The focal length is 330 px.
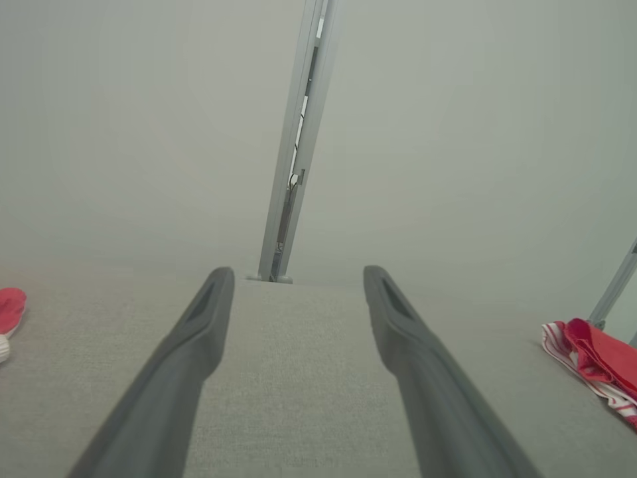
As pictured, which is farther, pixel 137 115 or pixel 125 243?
pixel 125 243

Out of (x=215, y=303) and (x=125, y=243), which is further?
(x=125, y=243)

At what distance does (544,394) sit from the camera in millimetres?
352

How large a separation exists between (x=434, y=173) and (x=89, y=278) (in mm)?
691

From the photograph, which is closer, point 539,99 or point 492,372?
point 492,372

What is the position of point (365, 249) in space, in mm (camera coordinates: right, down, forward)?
(113, 26, 797)

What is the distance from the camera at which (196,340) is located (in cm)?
7.2

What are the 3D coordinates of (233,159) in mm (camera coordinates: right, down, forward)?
(-172, -159, 655)

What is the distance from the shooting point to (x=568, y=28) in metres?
0.70

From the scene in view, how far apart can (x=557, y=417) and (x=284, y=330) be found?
0.29 m

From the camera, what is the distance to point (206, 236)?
0.70m

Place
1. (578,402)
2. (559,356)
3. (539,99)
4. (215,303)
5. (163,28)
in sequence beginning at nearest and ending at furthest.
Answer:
(215,303), (578,402), (559,356), (163,28), (539,99)

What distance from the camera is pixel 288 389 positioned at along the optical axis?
27.3cm

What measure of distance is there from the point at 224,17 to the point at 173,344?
656 mm

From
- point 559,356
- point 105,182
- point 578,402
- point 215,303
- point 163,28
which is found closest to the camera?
point 215,303

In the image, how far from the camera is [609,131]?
813 mm

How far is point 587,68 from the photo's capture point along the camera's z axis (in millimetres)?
744

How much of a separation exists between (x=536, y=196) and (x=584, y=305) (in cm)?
45.4

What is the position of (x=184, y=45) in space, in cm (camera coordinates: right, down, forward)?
(-23.7, -34.1, 56.9)

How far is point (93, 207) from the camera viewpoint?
0.63 metres

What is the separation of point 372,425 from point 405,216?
58.7 centimetres

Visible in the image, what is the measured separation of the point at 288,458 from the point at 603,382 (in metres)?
0.40

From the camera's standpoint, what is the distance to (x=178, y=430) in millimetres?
62
